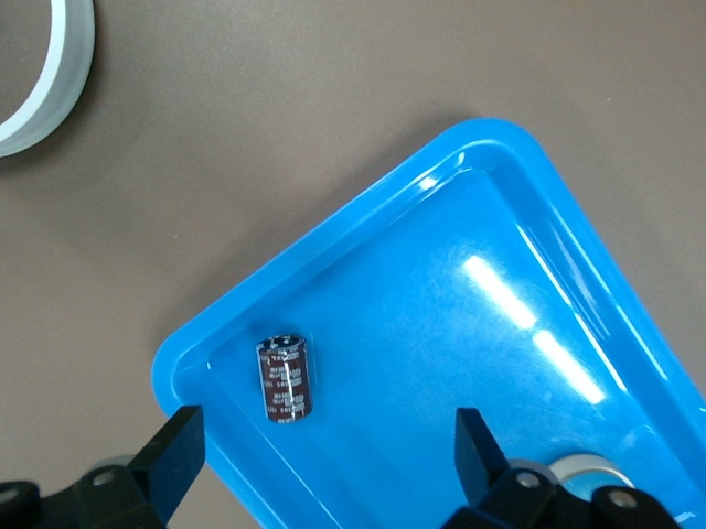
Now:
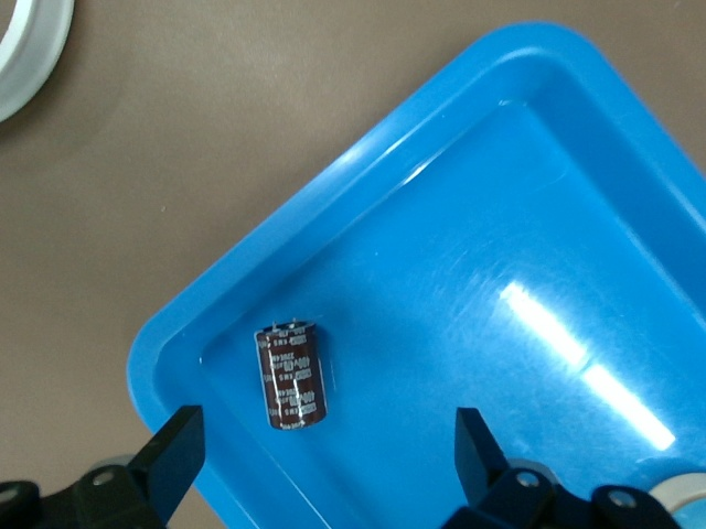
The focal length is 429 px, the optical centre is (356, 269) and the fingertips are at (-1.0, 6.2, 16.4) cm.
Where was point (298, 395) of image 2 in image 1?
[291, 398]
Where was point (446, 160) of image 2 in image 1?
[421, 210]
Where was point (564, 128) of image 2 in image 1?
[512, 195]
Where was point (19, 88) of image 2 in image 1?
[44, 122]
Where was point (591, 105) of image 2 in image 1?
[532, 186]
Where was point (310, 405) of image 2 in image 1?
[300, 404]
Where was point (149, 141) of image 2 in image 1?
[164, 176]
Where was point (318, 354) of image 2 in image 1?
[306, 363]
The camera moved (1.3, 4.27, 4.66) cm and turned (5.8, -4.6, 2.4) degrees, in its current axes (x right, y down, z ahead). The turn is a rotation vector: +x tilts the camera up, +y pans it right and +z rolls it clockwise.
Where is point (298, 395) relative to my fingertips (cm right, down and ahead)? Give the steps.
In image 1: (291, 398)
Lens distortion: small
With the camera's turn undone = (291, 398) rotated by (-5.8, 4.6, -2.4) degrees = (331, 448)
Parallax in y = 448 − 395 = 53 px
Pixels from centre = 448 − 269 = 179 px
Depth = (focal length × move down − pixels from centre × move ahead) ÷ parallax = (429 × 4.27 − 179 × 4.66) ÷ 53 = (1831.83 − 834.14) ÷ 53 = 997.69 ÷ 53 = 18.8 cm
Right of the camera = (x − centre x) × depth ÷ focal length = (298 − 356) × 18.8 ÷ 429 = -2.5 cm
Down from the camera = (y − centre y) × depth ÷ focal length = (395 − 269) × 18.8 ÷ 429 = 5.5 cm
From the fingertips = (right, down, depth) − fingertips = (-2.5, 5.5, 18.8) − (-1.0, 6.2, 16.4) = (-1.5, -0.7, 2.4) cm
Would closing now pinch that exact spot? no
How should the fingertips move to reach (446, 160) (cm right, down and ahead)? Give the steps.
In image 1: (421, 210)
Lens distortion: small
With the camera's turn undone = (421, 210) rotated by (-5.8, 4.6, -2.4) degrees = (454, 250)
Parallax in y = 250 − 160 = 90 px
Pixels from centre = 250 − 269 = -19 px
Depth = (focal length × move down − pixels from centre × move ahead) ÷ parallax = (429 × 4.27 − (-19) × 4.66) ÷ 90 = (1831.83 − (-88.54)) ÷ 90 = 1920.37 ÷ 90 = 21.3 cm
Right of the camera = (x − centre x) × depth ÷ focal length = (446 − 356) × 21.3 ÷ 429 = 4.5 cm
Down from the camera = (y − centre y) × depth ÷ focal length = (160 − 269) × 21.3 ÷ 429 = -5.4 cm
From the fingertips = (right, down, depth) − fingertips = (4.5, -5.4, 21.3) − (-1.0, 6.2, 16.4) = (5.5, -11.6, 4.9) cm
Would closing now pinch that exact spot? no
